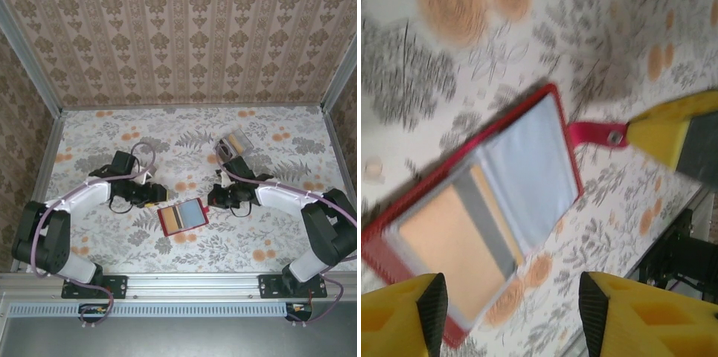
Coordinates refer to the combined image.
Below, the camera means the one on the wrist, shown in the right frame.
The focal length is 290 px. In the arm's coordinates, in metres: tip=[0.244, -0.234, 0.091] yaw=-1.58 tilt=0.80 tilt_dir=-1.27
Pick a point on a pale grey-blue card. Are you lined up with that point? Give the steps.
Pale grey-blue card: pixel (531, 167)
Where the gripper would land, going straight down: (410, 225)
Offset right in the image ≈ 0.087 m
Offset up in the image ≈ 0.017 m
Image right, in the arm's axes = (cos(yaw), sin(yaw)) = (cos(-1.58), sin(-1.58)) = (-0.009, -1.000)
Image up, in the arm's axes = (-sin(yaw), cos(yaw)) = (1.000, -0.009)
Move = offset right · image right + offset up · image up = 0.087 · (-0.009, -1.000) + 0.017 · (1.000, -0.009) = (0.016, -0.087) m
Target = tip + move = (0.244, -0.234) + (0.016, -0.087) = (0.260, -0.321) m
Length of the move = √(0.016² + (-0.087)²) = 0.088 m
Lined up (within 0.02 m)? 0.088 ≥ 0.02, so no
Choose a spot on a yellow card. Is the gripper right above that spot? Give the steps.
Yellow card: pixel (449, 238)
Where the gripper would land, going straight down: (410, 225)
Offset right in the image ≈ 0.021 m
Offset up in the image ≈ -0.014 m
Image right, in the arm's axes = (cos(yaw), sin(yaw)) = (cos(-1.58), sin(-1.58)) = (-0.009, -1.000)
Image up, in the arm's axes = (-sin(yaw), cos(yaw)) = (1.000, -0.009)
Move = offset right · image right + offset up · image up = 0.021 · (-0.009, -1.000) + (-0.014) · (1.000, -0.009) = (-0.014, -0.021) m
Target = tip + move = (0.244, -0.234) + (-0.014, -0.021) = (0.230, -0.255) m
Length of the move = √((-0.014)² + (-0.021)²) = 0.025 m
Lined up (within 0.02 m)? 0.025 ≥ 0.02, so no
